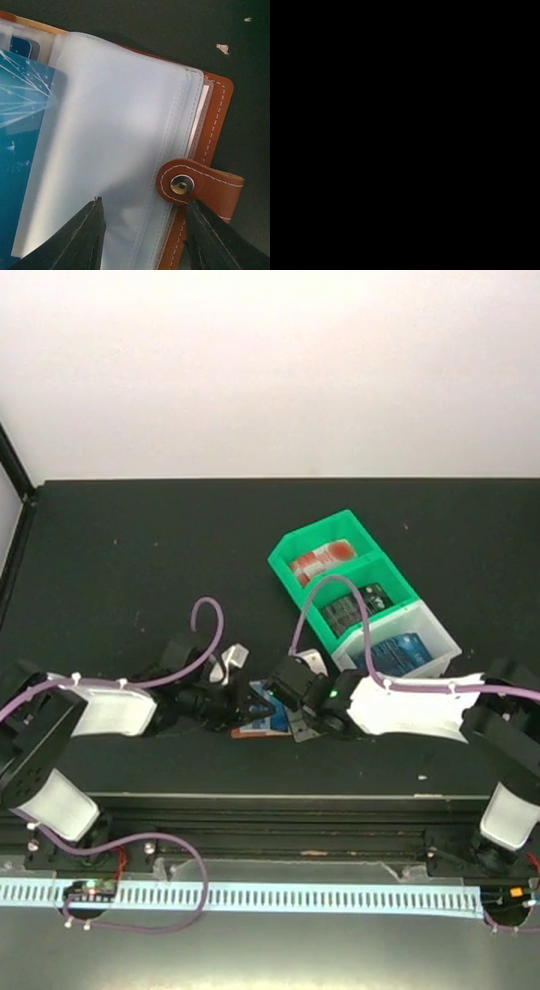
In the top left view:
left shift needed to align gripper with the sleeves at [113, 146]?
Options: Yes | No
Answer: Yes
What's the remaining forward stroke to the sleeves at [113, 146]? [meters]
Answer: 0.010 m
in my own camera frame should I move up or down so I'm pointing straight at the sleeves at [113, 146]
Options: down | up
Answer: up
